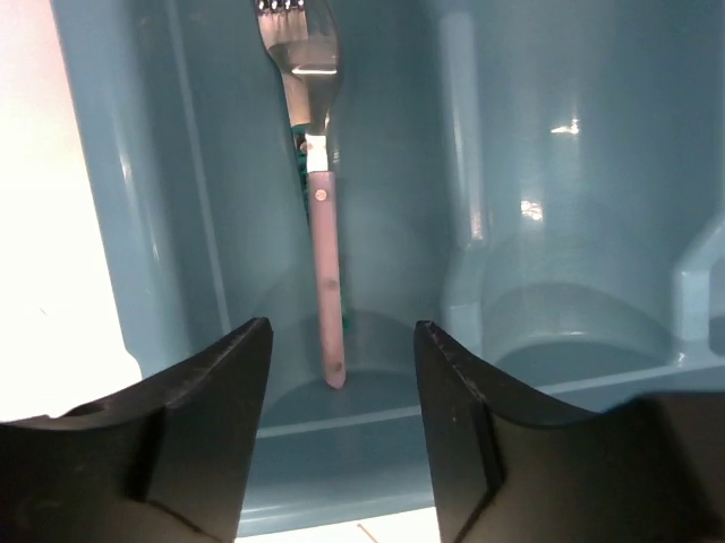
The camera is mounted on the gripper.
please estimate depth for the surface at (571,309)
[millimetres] The range from the camera to the surface at (571,309) is 260 mm.
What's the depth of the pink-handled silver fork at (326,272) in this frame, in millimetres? The pink-handled silver fork at (326,272) appears at a camera distance of 232 mm.
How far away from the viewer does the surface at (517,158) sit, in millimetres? Looking through the camera, the surface at (517,158) is about 242 mm away.
